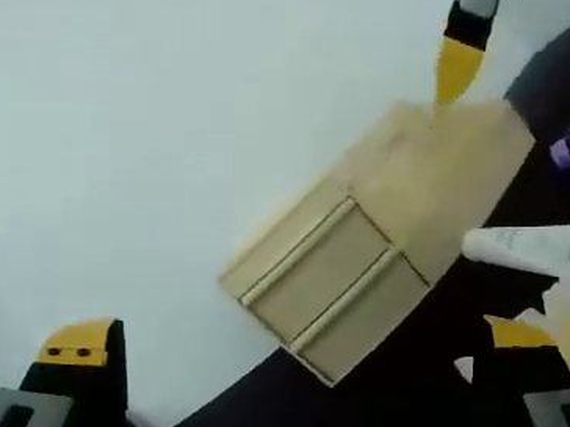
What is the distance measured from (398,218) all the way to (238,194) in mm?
268

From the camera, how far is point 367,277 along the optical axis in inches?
10.95

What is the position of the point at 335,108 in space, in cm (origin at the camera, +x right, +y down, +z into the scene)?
(8.1, -16.5, 50.1)

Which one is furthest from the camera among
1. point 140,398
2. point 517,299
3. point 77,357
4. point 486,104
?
point 140,398

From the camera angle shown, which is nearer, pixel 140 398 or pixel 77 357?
pixel 77 357

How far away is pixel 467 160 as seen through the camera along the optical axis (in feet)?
0.945

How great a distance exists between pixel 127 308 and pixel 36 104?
408 mm

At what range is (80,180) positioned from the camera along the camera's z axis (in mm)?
469

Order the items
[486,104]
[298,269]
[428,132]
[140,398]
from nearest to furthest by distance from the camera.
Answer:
[298,269], [486,104], [428,132], [140,398]

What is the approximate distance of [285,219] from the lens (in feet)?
0.900

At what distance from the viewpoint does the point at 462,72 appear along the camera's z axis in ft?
0.541

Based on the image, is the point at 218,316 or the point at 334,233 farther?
the point at 218,316

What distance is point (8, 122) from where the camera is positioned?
0.457 metres

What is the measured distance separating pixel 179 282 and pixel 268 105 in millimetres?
305

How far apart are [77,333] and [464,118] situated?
432mm

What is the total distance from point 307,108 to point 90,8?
0.484m

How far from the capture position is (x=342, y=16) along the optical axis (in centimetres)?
50.6

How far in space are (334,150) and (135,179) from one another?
1.027 feet

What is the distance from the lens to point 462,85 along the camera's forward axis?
17.0 centimetres

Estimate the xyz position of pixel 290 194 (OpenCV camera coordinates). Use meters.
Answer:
(0.008, -0.028, 0.493)

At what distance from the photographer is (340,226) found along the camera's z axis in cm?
27.8

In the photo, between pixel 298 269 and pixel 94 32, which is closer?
pixel 298 269

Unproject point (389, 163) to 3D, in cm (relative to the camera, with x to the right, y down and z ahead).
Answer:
(13.8, -6.5, 42.1)
